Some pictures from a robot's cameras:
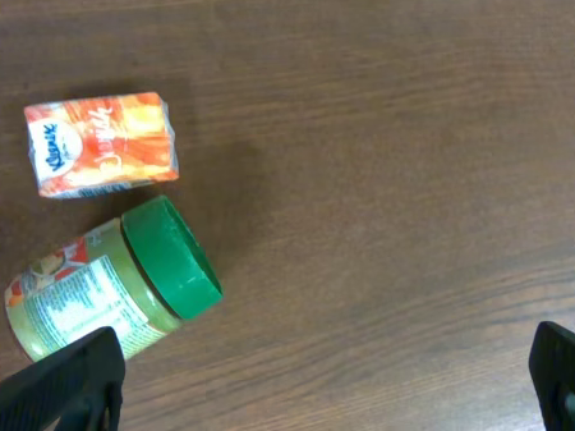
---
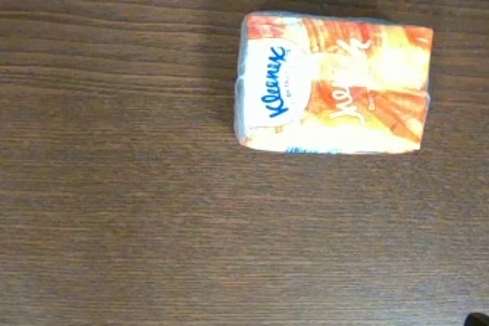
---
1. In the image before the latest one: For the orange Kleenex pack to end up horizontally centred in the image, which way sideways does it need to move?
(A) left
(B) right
B
